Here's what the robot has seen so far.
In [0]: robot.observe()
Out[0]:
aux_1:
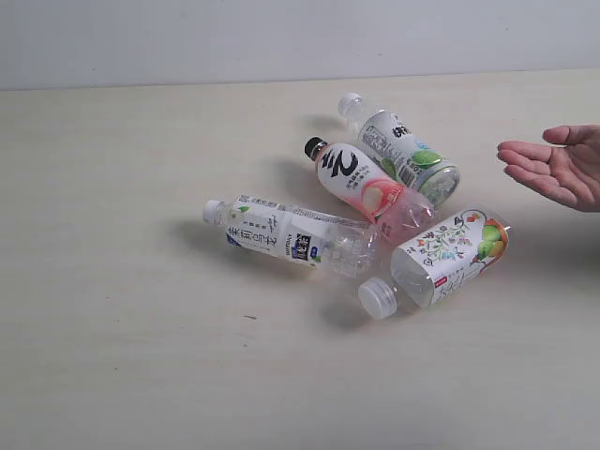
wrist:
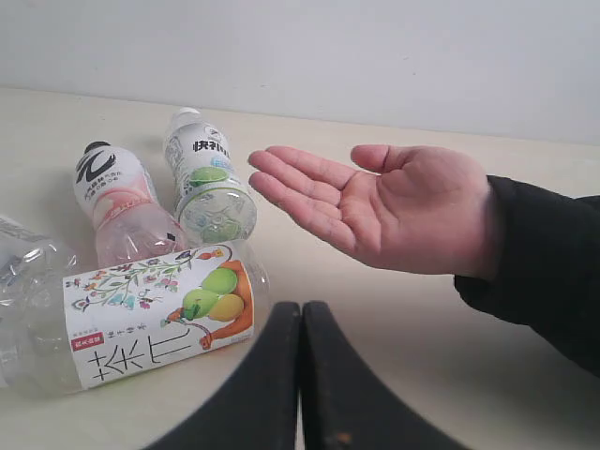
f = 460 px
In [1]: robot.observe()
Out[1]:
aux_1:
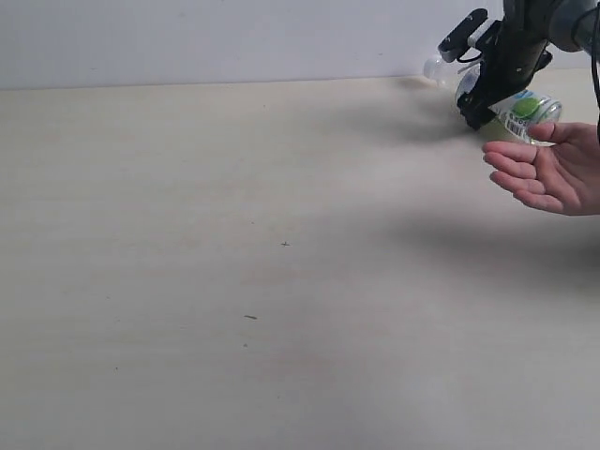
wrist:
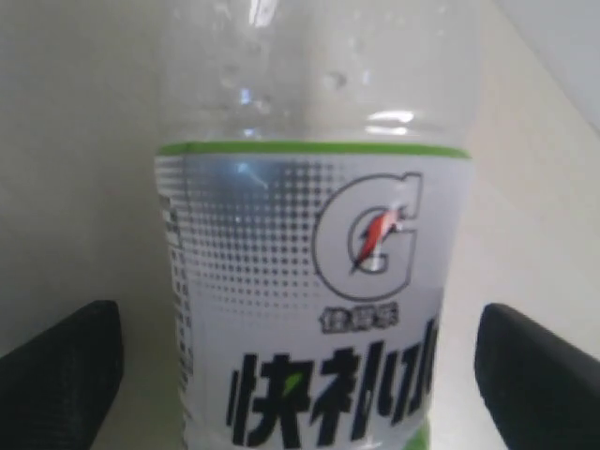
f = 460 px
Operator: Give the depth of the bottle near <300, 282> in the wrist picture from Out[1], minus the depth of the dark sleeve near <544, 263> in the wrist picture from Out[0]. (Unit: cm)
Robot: -15.8 cm
